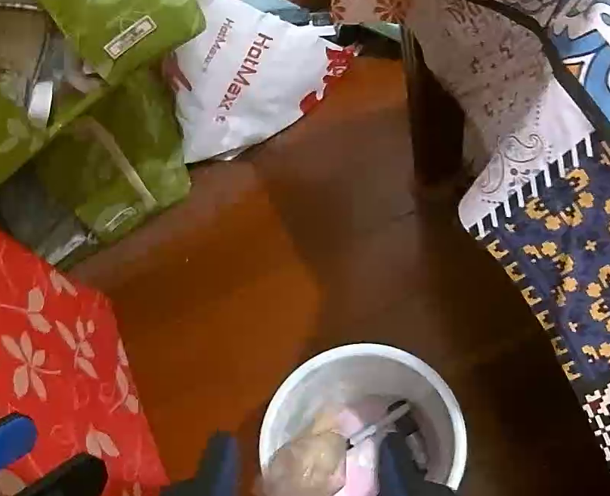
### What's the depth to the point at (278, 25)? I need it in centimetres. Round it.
71

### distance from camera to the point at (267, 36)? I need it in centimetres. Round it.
71

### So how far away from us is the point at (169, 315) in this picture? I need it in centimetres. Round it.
72

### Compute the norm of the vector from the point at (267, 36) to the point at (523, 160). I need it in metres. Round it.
0.59

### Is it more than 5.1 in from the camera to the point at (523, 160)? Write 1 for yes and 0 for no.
1

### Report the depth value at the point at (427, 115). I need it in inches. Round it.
22

